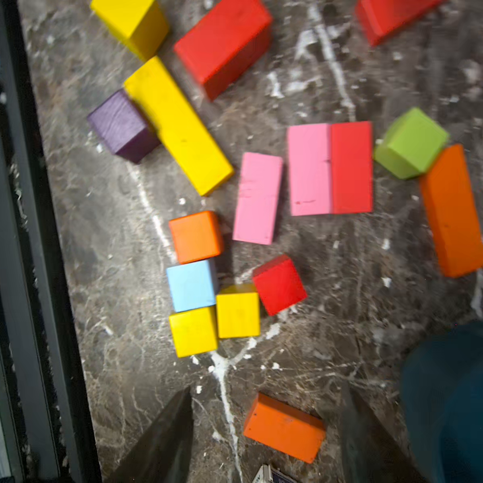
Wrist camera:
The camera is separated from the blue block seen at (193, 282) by 186 mm.
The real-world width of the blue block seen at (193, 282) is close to 33 mm.
